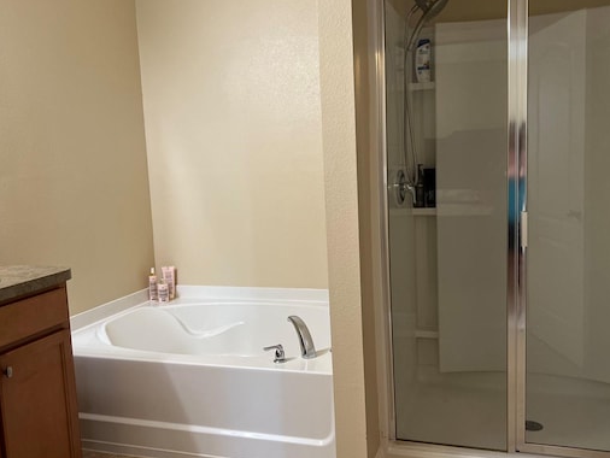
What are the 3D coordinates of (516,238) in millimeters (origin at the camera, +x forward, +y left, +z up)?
(2135, -832, -36)

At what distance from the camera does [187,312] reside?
126 inches

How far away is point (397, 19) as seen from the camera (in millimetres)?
2188

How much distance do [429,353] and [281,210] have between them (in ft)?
3.67

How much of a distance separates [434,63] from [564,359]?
1.45 meters

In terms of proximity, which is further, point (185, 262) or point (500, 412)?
point (185, 262)

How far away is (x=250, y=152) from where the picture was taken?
10.2 feet

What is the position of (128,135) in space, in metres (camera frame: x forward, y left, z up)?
(3.19, 1.01, 0.53)

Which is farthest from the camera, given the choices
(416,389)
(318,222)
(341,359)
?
(318,222)

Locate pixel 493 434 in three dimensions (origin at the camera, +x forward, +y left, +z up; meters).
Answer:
(2.23, -0.77, -0.84)

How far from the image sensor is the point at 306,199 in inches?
120

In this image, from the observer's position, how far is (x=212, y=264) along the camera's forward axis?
3.28 metres

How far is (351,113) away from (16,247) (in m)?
1.62

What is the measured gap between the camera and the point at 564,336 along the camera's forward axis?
2.34 m

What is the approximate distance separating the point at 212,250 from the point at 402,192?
4.37ft

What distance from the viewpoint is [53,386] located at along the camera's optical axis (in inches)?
80.0

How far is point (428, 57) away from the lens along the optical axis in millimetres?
2526

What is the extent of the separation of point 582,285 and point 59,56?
2676 mm

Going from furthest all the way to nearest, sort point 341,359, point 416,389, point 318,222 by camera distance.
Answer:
1. point 318,222
2. point 416,389
3. point 341,359

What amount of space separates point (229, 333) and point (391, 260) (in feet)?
4.20

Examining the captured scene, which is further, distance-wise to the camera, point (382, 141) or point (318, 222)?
point (318, 222)

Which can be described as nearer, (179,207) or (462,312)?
(462,312)

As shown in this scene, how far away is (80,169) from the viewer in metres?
2.84
